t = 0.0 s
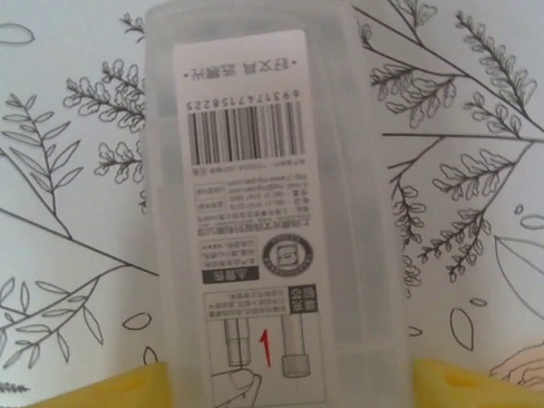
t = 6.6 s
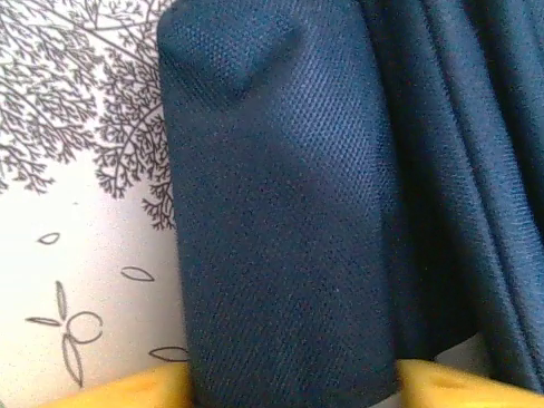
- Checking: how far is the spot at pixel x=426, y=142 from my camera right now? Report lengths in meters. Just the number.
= 0.088
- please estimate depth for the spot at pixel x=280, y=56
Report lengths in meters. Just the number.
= 0.082
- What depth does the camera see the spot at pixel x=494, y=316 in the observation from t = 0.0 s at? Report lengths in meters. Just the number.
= 0.093
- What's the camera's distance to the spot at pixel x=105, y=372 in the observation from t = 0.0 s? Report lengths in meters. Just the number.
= 0.095
